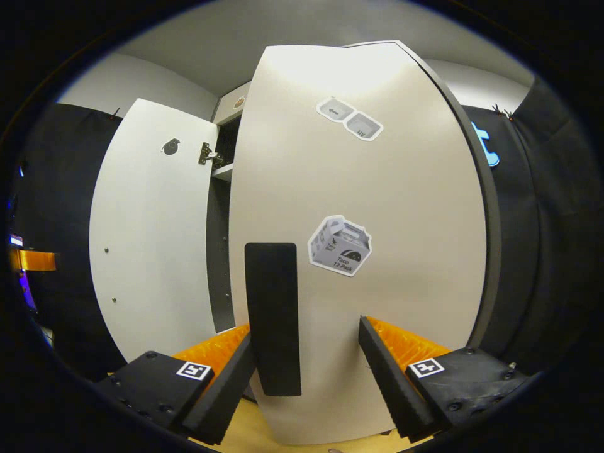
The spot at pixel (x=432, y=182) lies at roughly 16.0 centimeters from the camera.
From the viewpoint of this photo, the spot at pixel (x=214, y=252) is 44.4 centimeters away.
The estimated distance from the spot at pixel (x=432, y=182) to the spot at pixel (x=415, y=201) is 3.2 centimeters.
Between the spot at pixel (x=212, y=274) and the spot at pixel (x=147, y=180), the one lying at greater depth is the spot at pixel (x=212, y=274).
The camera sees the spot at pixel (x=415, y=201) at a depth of 16.1 centimeters.
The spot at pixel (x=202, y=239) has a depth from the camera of 41.1 centimeters.
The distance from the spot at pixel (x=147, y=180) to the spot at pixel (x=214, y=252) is 24.7 centimeters.
